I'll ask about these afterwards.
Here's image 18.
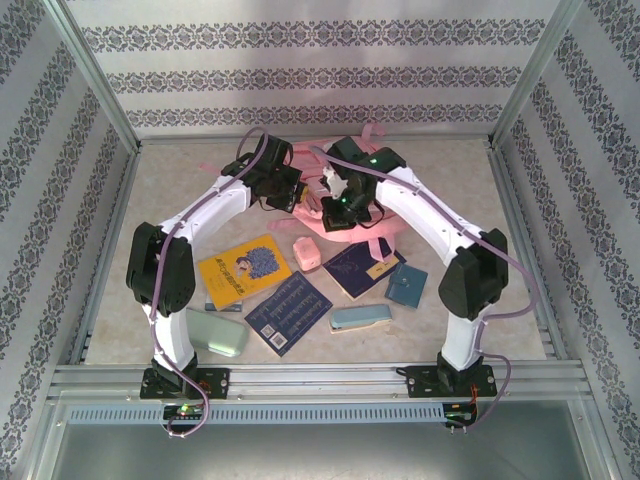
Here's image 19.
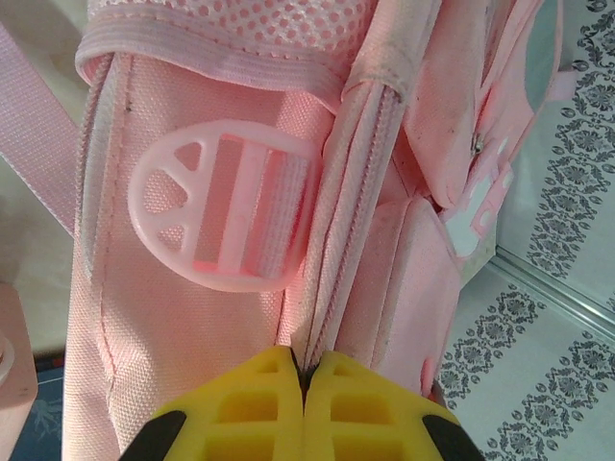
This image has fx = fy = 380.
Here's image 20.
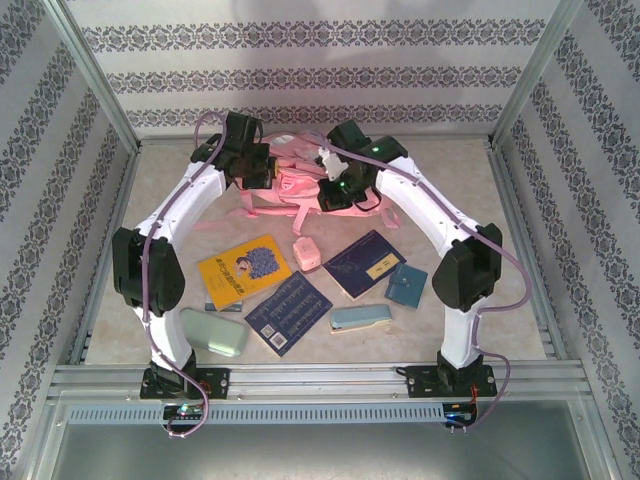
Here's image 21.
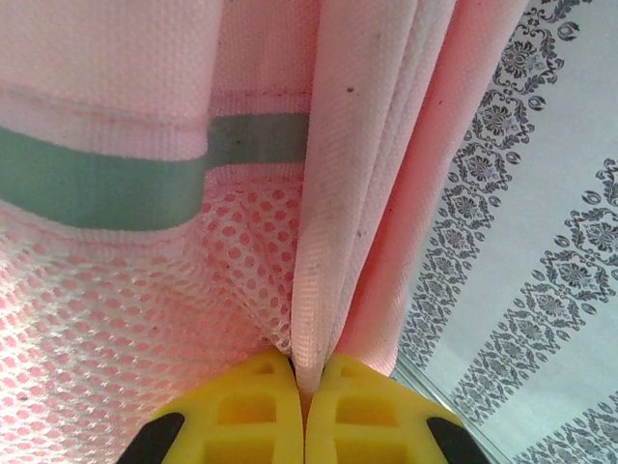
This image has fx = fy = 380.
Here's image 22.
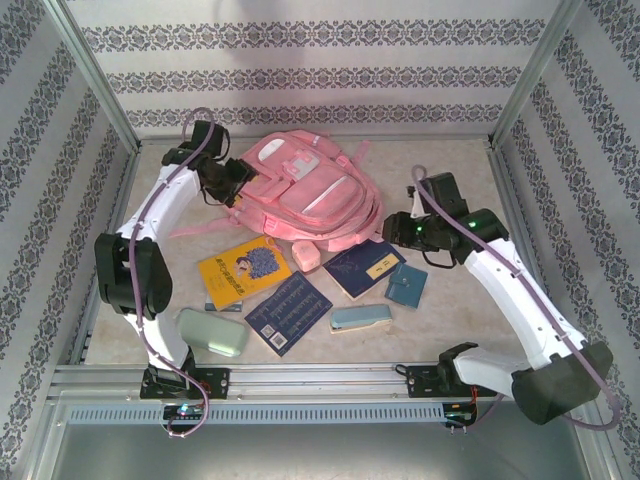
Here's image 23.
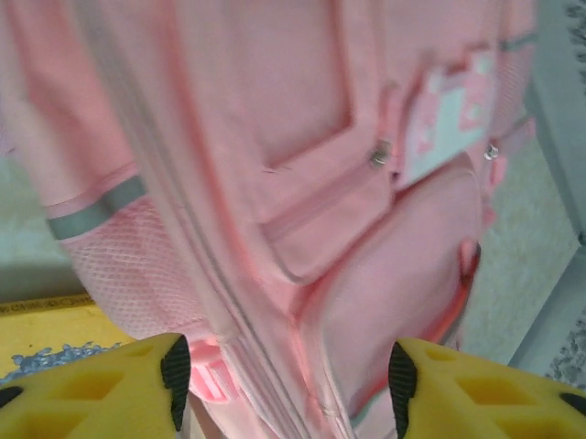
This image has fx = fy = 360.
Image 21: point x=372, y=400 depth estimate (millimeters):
71
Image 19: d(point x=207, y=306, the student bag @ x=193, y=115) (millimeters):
46
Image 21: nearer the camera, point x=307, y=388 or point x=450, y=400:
point x=307, y=388
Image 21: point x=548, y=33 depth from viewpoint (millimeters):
299
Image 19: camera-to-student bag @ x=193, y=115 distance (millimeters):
84
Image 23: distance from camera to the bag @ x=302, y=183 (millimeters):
171
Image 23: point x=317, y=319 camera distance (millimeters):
183
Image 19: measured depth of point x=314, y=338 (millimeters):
81
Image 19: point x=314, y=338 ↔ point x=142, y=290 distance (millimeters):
42
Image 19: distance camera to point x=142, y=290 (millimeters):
89
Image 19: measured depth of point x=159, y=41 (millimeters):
74
